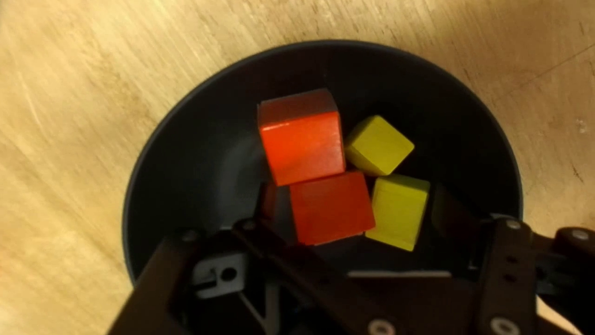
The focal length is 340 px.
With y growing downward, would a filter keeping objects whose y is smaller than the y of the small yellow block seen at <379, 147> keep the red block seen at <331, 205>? No.
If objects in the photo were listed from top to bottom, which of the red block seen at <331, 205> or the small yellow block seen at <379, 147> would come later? The red block.
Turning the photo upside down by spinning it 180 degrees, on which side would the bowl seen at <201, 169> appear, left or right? Right.
